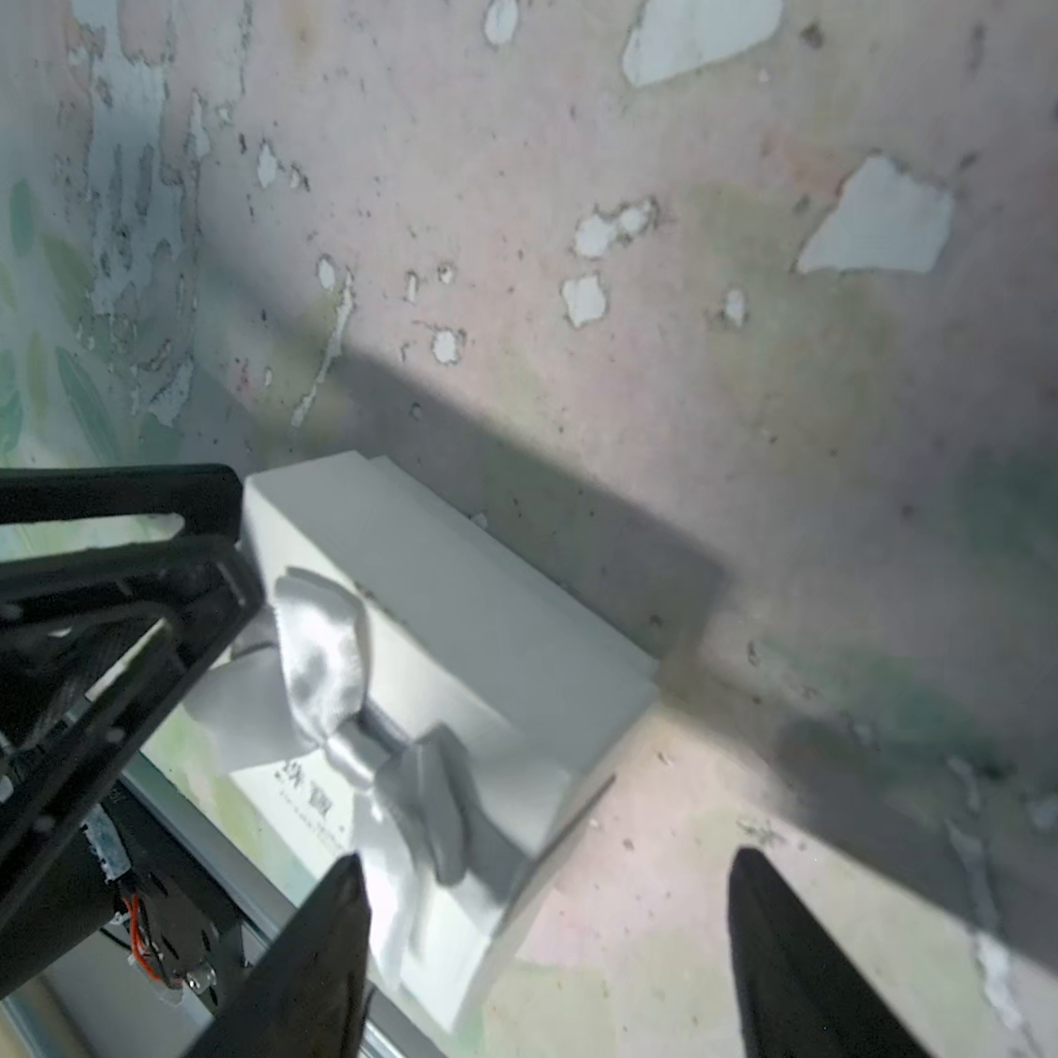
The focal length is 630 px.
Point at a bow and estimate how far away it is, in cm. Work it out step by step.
Pixel: (279, 705)
Edges: (252, 627), (443, 884)
Span in the image = sqrt((443 - 252)**2 + (884 - 627)**2) = 320 px
Actual span ~ 6.3 cm
Depth = focal length * actual span / span in the image = 630 * 6.3 / 320 = 12.4 cm
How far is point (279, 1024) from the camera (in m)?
0.07
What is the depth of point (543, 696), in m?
0.10
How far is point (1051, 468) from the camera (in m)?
0.07
